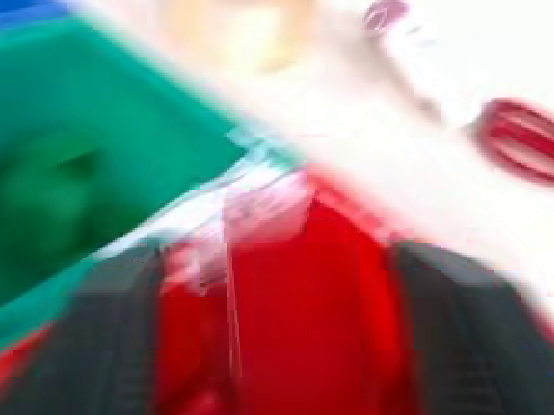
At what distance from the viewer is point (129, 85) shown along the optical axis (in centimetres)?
25.1

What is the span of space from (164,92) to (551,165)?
0.299 metres

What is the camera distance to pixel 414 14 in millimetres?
475

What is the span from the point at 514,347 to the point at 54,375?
46mm

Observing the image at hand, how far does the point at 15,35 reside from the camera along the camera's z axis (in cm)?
23.1

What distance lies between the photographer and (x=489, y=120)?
1.487 ft

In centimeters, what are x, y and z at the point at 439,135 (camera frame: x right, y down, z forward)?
(10.8, -4.8, 44.6)

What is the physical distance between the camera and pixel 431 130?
0.449 meters

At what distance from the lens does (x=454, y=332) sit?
7.4cm

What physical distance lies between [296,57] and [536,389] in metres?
0.417

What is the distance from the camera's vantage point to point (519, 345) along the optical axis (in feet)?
0.225

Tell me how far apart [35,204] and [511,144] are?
0.328m

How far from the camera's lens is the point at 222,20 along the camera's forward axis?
16.43 inches

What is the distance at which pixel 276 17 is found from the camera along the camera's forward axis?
416 mm

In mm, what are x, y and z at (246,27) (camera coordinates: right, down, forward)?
(-20, -114, 418)

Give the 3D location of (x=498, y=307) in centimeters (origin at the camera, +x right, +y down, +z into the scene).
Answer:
(2.4, 1.1, 7.4)
